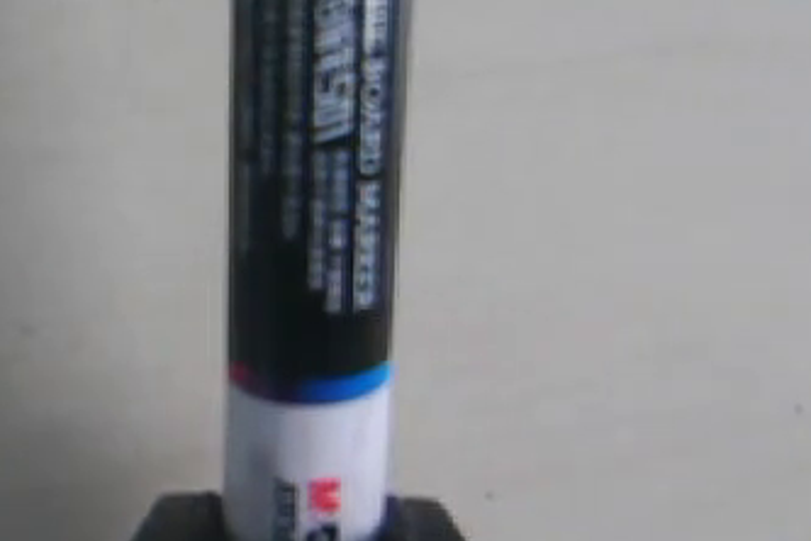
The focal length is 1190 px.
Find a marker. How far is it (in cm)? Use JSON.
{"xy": [308, 225], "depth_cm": 9.1}
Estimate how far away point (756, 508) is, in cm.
14.3
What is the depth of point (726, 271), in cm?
13.4
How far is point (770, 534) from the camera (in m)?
0.144
